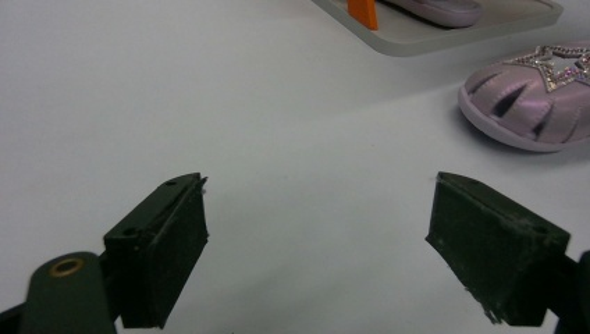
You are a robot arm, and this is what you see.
Find which of the spot at pixel (455, 244) and the spot at pixel (223, 42) lies farther from the camera.
the spot at pixel (223, 42)
I'm trying to figure out if the spot at pixel (529, 227) or the spot at pixel (369, 220) is closer to the camera. Which?
the spot at pixel (529, 227)
Which sits in front relative to the camera, the spot at pixel (74, 305) or the spot at pixel (423, 312)?
the spot at pixel (74, 305)
